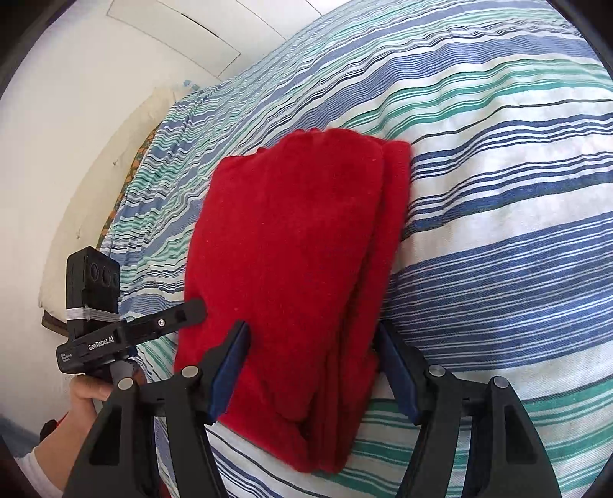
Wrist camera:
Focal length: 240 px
Prompt: Are the camera and the spot at (x=375, y=323) separated by more than 0.051 m? True or false?
Response: true

Prompt: Relative to the spot at (x=384, y=392), how far back does the spot at (x=123, y=325) sit (metres)?
Response: 0.026

Prompt: Give me the range from the camera to the spot at (x=435, y=366). Measure in metres.
Response: 0.071

Prompt: Determine the distance from the spot at (x=405, y=413) to the spot at (x=196, y=319). Measure in metres.
Response: 0.152

Prompt: Between the spot at (x=410, y=332) and the spot at (x=405, y=413), which is nearer the lens?
Response: spot at (x=405, y=413)

Prompt: Report the depth value at the spot at (x=196, y=319). Measure in metres.
Response: 0.160

